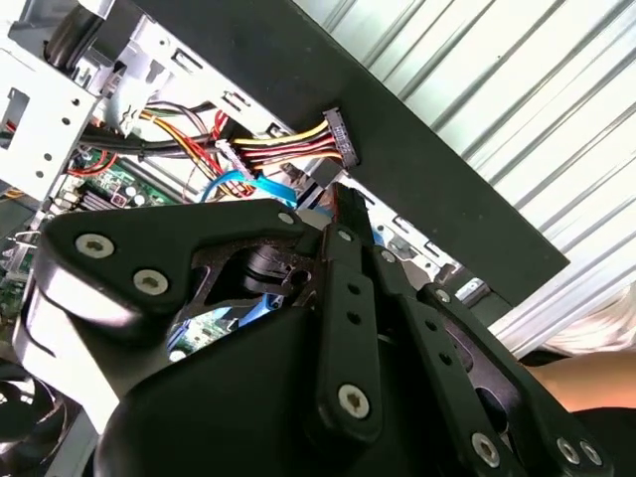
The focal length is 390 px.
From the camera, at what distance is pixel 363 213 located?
0.493 ft

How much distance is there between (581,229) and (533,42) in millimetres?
193

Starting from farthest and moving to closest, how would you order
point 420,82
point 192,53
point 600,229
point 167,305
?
1. point 600,229
2. point 420,82
3. point 192,53
4. point 167,305

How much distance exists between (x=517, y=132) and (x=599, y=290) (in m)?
0.22

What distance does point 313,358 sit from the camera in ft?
0.24

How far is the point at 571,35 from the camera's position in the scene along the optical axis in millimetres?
300

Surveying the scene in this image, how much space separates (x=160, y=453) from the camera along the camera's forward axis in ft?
0.17

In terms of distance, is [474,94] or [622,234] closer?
[474,94]

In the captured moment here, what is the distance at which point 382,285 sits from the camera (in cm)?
11.3

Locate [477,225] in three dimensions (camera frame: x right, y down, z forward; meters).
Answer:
(0.075, -0.005, 0.182)

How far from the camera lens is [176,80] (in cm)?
30.6

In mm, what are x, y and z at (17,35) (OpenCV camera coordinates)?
(-117, -78, 152)

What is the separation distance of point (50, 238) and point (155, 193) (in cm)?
28.9

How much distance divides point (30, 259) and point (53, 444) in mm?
171

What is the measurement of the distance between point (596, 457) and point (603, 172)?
0.36m

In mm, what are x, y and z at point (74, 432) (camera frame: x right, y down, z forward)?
(-233, 189, 373)

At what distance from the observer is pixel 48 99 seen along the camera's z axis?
0.16 m

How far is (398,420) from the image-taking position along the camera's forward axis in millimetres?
74

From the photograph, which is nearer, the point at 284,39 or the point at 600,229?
the point at 284,39

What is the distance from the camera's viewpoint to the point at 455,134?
0.34 meters

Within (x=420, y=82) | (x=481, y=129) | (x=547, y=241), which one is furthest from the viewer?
(x=481, y=129)

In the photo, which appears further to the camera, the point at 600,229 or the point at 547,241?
the point at 600,229

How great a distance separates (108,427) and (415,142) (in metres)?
0.14
